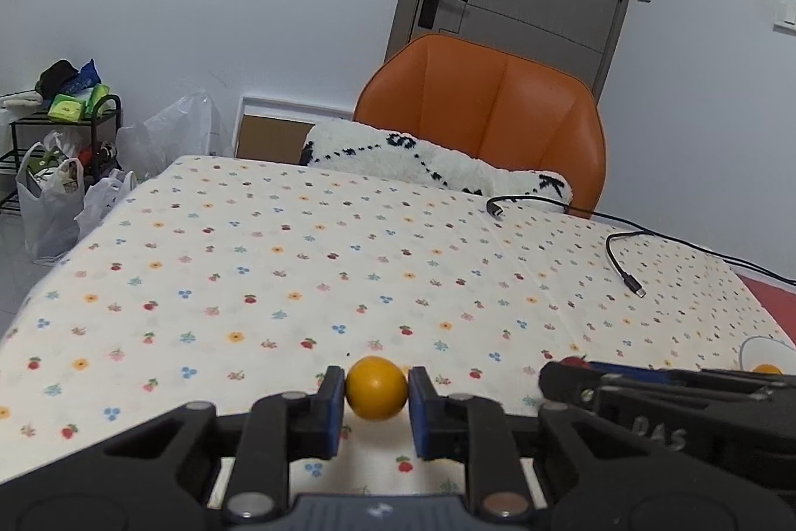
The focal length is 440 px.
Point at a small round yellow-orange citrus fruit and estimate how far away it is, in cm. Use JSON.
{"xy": [375, 383], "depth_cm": 14.5}
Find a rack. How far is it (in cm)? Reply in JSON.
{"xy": [40, 118], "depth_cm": 120.0}
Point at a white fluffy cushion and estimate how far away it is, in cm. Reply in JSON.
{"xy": [340, 145], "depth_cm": 71.7}
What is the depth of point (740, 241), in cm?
85.7
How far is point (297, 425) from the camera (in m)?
0.102
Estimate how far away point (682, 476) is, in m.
0.056
